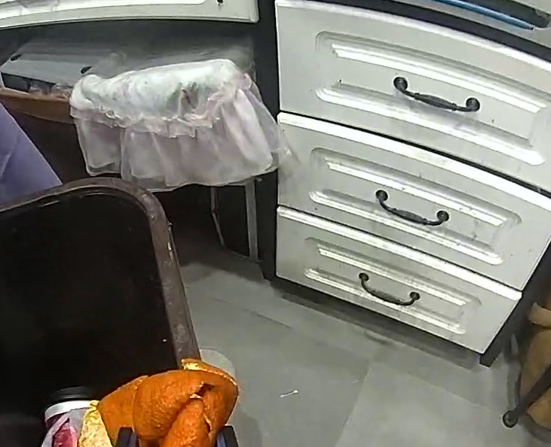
sensor-to-dark trash bin seen at <31, 289> distance - 38 cm.
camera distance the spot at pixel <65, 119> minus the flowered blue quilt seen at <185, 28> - Not in the image.
